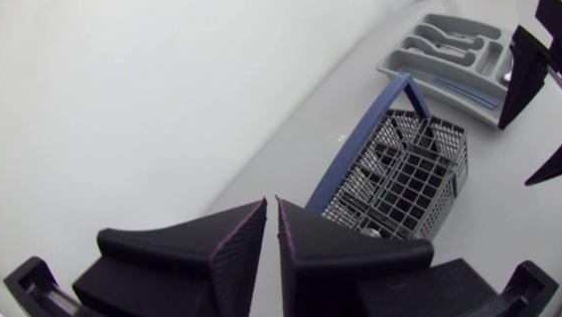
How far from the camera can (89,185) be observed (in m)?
0.603

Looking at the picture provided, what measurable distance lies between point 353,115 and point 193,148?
1.670 ft

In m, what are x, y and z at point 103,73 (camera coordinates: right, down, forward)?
(-0.541, -0.249, 0.490)

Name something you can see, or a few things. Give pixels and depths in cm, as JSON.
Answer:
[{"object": "basket", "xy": [405, 172], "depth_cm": 25.8}, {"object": "organizer", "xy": [455, 53], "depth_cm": 36.8}]

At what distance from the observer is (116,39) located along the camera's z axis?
464mm

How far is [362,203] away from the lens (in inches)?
10.86

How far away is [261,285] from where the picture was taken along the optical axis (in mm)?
451

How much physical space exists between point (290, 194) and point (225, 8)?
56.7 cm

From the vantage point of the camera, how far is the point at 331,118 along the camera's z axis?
613 millimetres

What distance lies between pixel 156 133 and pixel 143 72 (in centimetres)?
20.0

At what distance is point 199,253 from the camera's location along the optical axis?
0.041m

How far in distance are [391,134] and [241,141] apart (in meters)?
0.545

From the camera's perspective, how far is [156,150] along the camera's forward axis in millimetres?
660

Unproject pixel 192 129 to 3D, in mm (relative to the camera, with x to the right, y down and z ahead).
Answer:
(-285, -90, 678)

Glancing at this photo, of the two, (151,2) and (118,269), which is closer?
(118,269)

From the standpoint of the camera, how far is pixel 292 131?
0.709m

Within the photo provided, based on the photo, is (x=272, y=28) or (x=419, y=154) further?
(x=272, y=28)

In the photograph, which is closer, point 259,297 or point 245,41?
point 259,297
